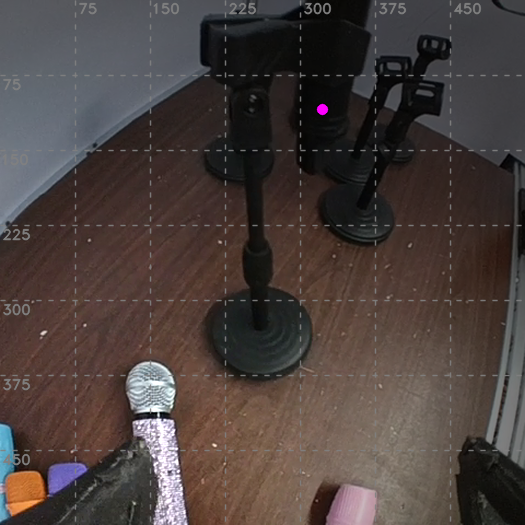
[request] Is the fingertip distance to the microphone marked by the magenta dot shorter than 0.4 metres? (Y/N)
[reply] Y
